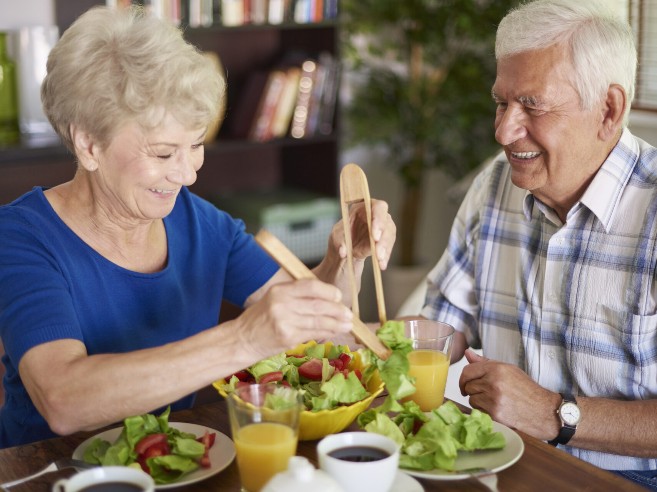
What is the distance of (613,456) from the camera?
1385 millimetres

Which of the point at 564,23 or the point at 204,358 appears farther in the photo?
the point at 564,23

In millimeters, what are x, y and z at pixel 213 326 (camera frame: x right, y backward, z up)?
(-271, -1643, -189)

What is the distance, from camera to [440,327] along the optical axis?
3.96 feet

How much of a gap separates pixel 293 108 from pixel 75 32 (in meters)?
1.98

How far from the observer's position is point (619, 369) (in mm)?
1394

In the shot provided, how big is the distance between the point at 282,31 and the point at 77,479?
2.91 meters

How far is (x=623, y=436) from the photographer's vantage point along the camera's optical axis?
1.28 m

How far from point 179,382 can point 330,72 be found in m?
2.43

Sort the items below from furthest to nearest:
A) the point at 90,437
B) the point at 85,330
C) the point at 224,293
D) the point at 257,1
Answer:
the point at 257,1, the point at 224,293, the point at 85,330, the point at 90,437

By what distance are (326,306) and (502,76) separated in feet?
2.40

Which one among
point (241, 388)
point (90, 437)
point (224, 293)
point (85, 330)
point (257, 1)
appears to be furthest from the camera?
point (257, 1)

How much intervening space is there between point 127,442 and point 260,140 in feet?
7.38

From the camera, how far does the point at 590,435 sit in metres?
1.28

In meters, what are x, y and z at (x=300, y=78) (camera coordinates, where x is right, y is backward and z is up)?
(-0.13, -3.18, 0.77)

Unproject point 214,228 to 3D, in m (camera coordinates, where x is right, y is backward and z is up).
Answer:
(-0.27, -1.63, 0.04)

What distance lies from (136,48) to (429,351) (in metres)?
0.75

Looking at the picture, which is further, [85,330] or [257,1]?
[257,1]

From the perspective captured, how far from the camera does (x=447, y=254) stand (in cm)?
173

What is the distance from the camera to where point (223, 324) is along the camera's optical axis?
1.04m

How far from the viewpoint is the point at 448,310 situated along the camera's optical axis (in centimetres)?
170

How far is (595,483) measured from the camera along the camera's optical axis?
99 centimetres

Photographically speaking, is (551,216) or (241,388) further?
(551,216)
